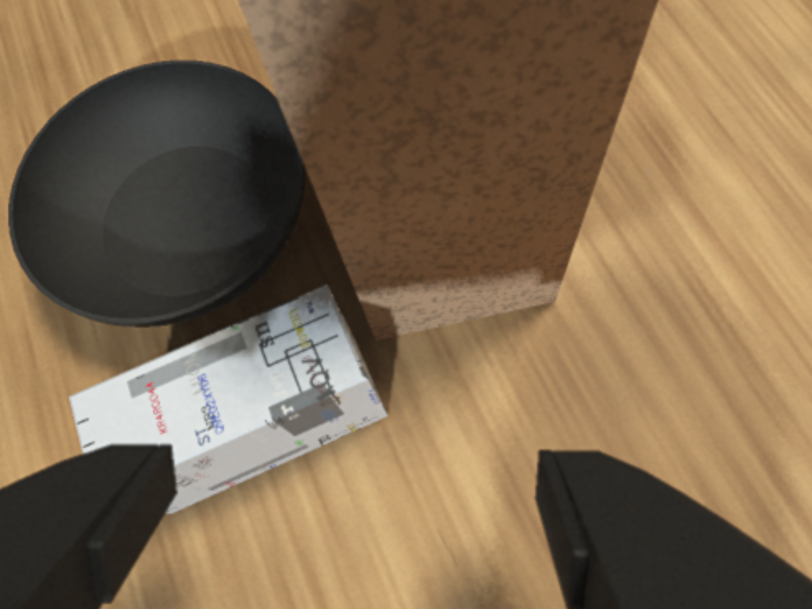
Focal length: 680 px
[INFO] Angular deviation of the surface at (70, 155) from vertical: 31°
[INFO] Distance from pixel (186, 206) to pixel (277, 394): 9 centimeters
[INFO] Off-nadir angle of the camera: 21°
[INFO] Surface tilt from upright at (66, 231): 44°
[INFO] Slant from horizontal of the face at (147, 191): 0°
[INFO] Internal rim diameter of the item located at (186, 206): 8 centimeters
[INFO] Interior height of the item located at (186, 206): 2 centimeters
